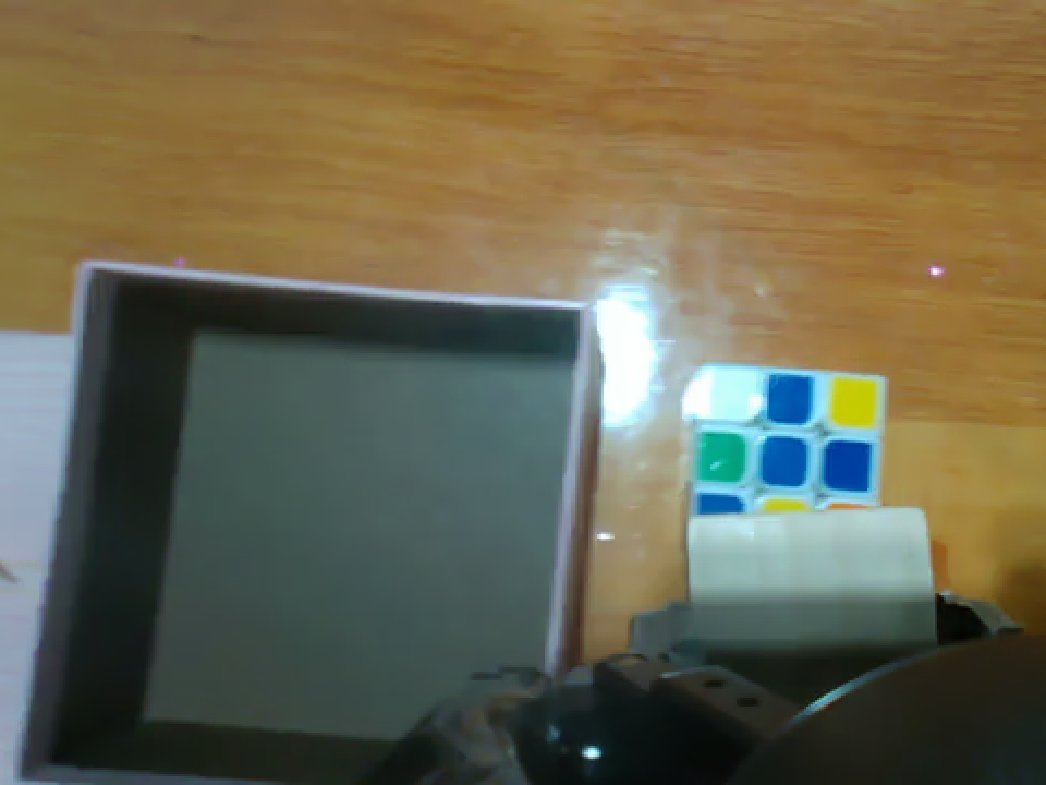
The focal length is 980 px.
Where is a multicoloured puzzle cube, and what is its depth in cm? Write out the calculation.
Pixel: (750, 439)
Opposite edges: (694, 439), (881, 439)
Size in pixels = 881 - 694 = 187 px
Physical size ~ 5.5 cm
Distance from the camera = focal length * physical size / size in pixels = 980 * 5.5 / 187 = 28.8 cm
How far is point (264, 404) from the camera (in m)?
0.350
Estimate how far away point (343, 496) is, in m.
0.348
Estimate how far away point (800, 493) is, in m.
0.287
